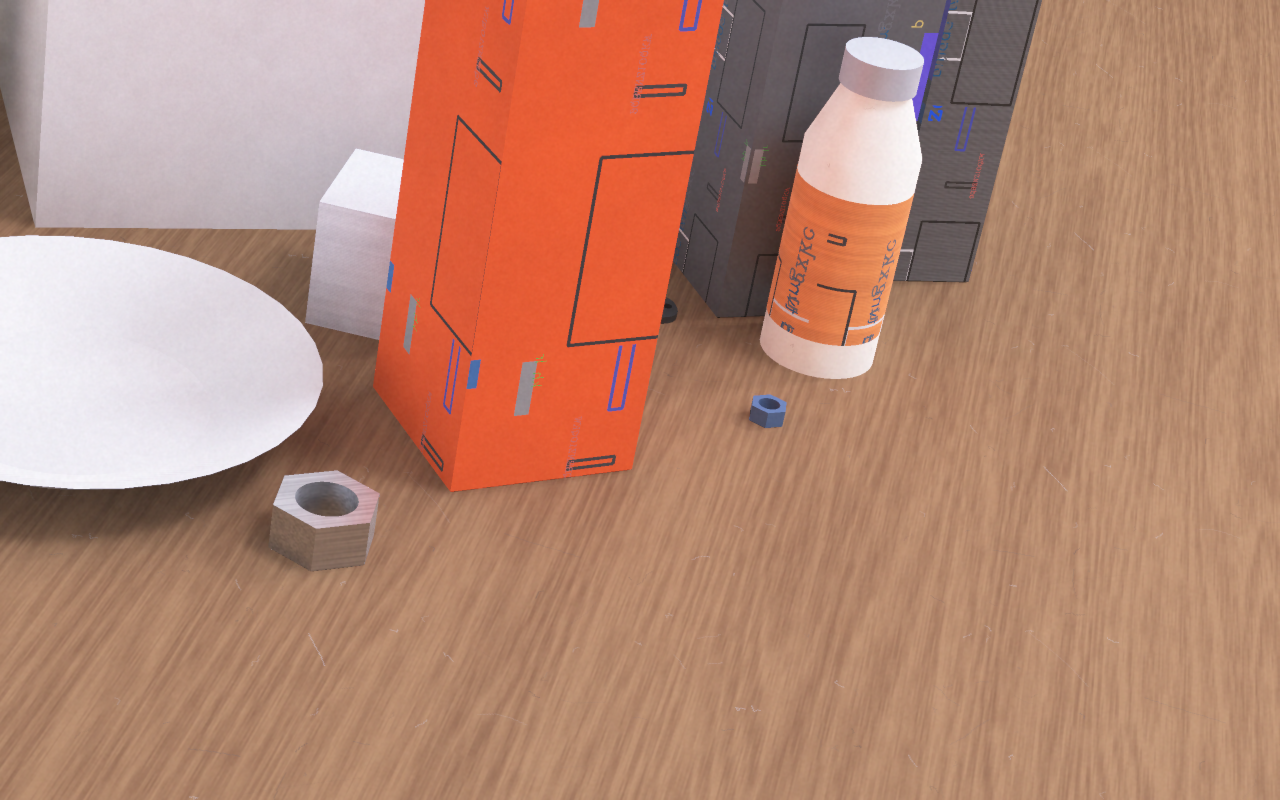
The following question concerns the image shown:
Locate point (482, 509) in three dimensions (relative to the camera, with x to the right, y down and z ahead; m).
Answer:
(-0.054, 0.038, 0.890)

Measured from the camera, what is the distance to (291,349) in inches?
36.33

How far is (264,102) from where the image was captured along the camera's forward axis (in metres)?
1.01

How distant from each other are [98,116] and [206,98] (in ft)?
0.14

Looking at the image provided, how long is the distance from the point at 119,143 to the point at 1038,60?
0.55 m

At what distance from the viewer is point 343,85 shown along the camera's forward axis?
1.02 metres

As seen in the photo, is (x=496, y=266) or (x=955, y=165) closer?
(x=496, y=266)

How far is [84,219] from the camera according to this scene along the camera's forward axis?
3.335 feet

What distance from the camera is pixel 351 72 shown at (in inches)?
40.10

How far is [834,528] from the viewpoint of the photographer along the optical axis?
0.92 metres

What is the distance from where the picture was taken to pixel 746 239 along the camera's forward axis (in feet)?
3.37

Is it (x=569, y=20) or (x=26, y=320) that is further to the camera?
(x=26, y=320)

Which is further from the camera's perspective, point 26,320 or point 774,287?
point 774,287

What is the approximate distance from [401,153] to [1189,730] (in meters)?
0.40

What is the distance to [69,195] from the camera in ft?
3.31

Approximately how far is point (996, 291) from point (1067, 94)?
0.818 feet

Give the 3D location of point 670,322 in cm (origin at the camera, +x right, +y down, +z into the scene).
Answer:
(1.2, -3.1, 103.2)
